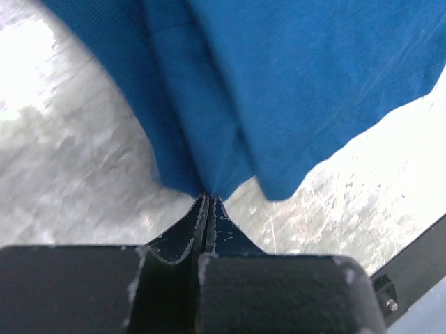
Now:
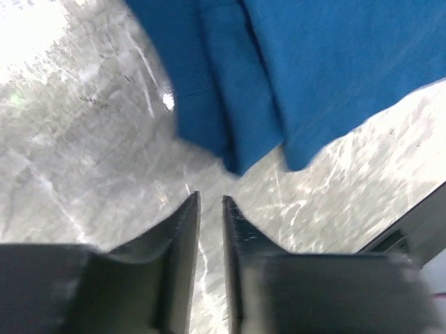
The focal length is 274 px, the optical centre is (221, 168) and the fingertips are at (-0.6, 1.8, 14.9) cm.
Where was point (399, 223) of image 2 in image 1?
[386, 268]
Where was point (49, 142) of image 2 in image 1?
[56, 201]
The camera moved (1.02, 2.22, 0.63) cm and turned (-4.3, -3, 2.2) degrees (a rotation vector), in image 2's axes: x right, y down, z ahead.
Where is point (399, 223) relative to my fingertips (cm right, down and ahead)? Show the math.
Match in image 1: (386, 268)
Lens distortion: small
With the camera's turn undone = (386, 268) rotated by (4.3, 3, -2.2) degrees = (405, 242)
Parallax in y = 242 − 223 = 19 px
Pixels from centre = 242 − 168 = 74 px
Depth = (focal length × move down − pixels from centre × move ahead) / parallax = (274 × 2.22 − 74 × 0.63) / 19 = (608.28 − 46.62) / 19 = 561.66 / 19 = 29.6 cm
Right of the camera ≈ 19.5 cm
Down from the camera ≈ 6.0 cm
Offset = (right, down, depth) − fingertips = (19.5, 6.0, 29.6) − (-0.6, 1.8, 14.9) = (20.1, 4.2, 14.7) cm
Between the fingers? no
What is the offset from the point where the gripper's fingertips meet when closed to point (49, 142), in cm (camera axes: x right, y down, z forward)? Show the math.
Match in image 1: (56, 201)
Lens distortion: small
With the camera's turn undone = (56, 201) rotated by (4.3, 3, -2.2) degrees = (77, 185)
Parallax in y = 185 − 142 = 43 px
Pixels from centre = 185 − 168 = 17 px
Depth = (focal length × move down − pixels from centre × move ahead) / parallax = (274 × 2.22 − 17 × 0.63) / 43 = (608.28 − 10.71) / 43 = 597.57 / 43 = 13.9 cm
Right of the camera ≈ -8.9 cm
Down from the camera ≈ -1.4 cm
Offset = (right, down, depth) − fingertips = (-8.9, -1.4, 13.9) − (-0.6, 1.8, 14.9) = (-8.3, -3.2, -1.0) cm
Between the fingers? no
